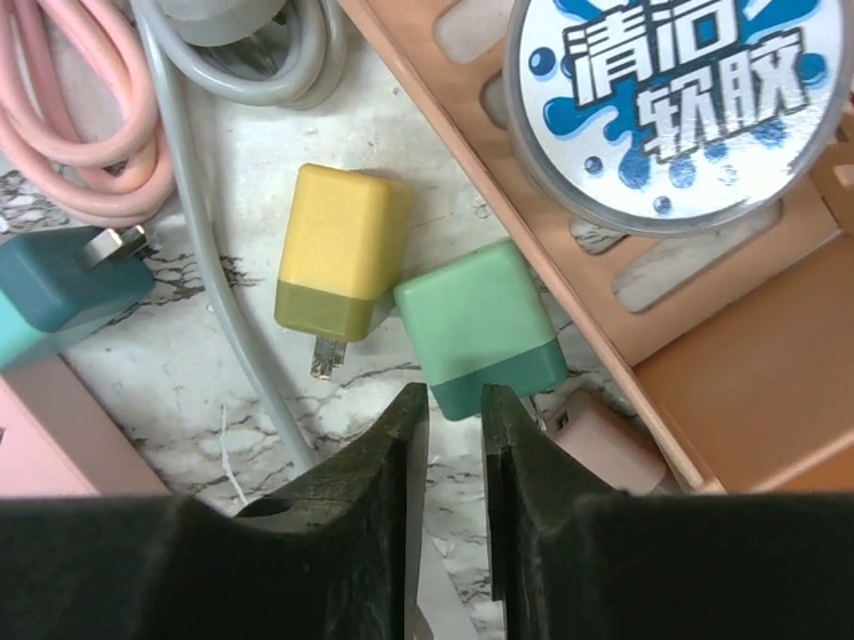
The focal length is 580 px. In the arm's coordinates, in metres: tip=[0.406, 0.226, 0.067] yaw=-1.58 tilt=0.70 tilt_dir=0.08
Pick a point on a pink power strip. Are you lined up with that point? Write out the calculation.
Pink power strip: pixel (18, 436)
Going straight down, the gripper lands at: (463, 376)
Offset right in the image ≈ -0.144 m
Offset up in the image ≈ -0.023 m
Image right, in the arm's axes = (cos(yaw), sin(yaw)) = (cos(-1.58), sin(-1.58)) = (-0.009, -1.000)
Image up, in the arm's axes = (-sin(yaw), cos(yaw)) = (1.000, -0.009)
Move = offset right · image right + offset up · image up = -0.144 · (-0.009, -1.000) + (-0.023) · (1.000, -0.009) = (-0.022, 0.144) m
Target = tip + move = (0.406, 0.226) + (-0.022, 0.144) = (0.384, 0.370) m
Distance to move = √((-0.022)² + 0.144²) = 0.146 m
Lined up (within 0.02 m)? 0.146 ≥ 0.02, so no
